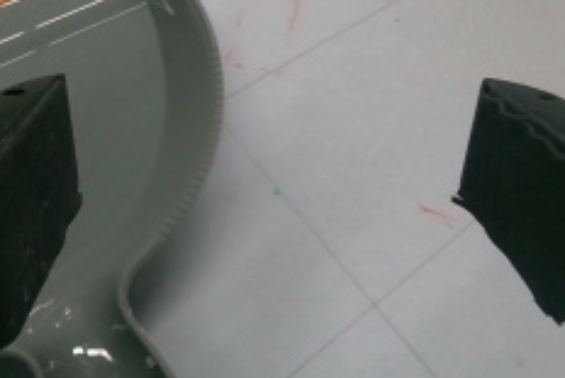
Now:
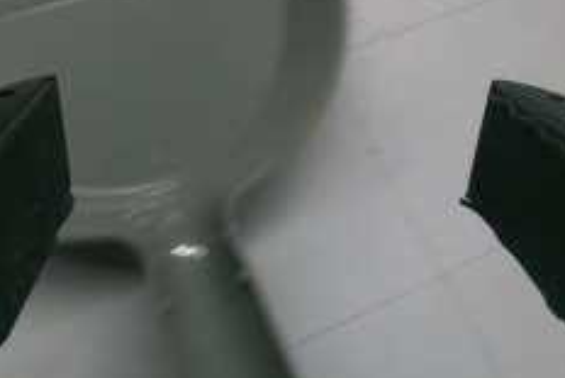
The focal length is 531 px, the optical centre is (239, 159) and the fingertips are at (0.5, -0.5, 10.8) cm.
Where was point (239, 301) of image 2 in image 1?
out of view
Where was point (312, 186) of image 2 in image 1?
[221, 242]
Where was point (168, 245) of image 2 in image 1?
[59, 350]
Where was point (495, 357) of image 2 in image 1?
out of view
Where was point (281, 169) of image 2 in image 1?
[177, 233]
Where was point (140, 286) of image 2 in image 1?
out of view
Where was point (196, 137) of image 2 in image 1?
[84, 219]
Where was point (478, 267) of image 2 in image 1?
[406, 290]
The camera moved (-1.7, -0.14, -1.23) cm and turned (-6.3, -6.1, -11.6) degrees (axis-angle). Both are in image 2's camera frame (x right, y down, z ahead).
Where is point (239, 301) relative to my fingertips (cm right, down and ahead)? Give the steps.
Match in image 1: out of view, so can't triangulate
Depth by eye ~ 17.0 cm
Right of the camera = (x - centre x) * depth / focal length = (239 - 239) * 17.0 / 531 = 0.0 cm
Down from the camera = (y - centre y) * depth / focal length = (301 - 159) * 17.0 / 531 = 4.5 cm
From the fingertips = (right, down, depth) - fingertips = (0.0, 4.5, 17.0) - (0.5, -0.5, 10.8) = (-0.5, 5.0, 6.2) cm
Between the fingers? no
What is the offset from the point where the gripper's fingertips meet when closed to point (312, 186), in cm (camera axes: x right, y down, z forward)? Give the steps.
Match in image 1: (221, 242)
Lens distortion: small
Without the rotation = (221, 242) rotated by (6.3, 6.1, 11.6) degrees = (267, 184)
Parallax in x = 267 - 312 = -45 px
Pixels from centre = 267 - 239 = 28 px
Depth = (focal length * move right - pixels from centre * move ahead) / parallax = (531 * (-1.7) - 28 * (-1.23)) / (-45) = (-902.7 - (-34.44)) / (-45) = -868.26 / (-45) = 19.3 cm
Right of the camera = (x - centre x) * depth / focal length = (312 - 239) * 19.3 / 531 = 2.7 cm
Down from the camera = (y - centre y) * depth / focal length = (186 - 159) * 19.3 / 531 = 1.0 cm
From the fingertips = (right, down, depth) - fingertips = (2.7, 1.0, 19.3) - (0.5, -0.5, 10.8) = (2.2, 1.5, 8.5) cm
Between the fingers? no
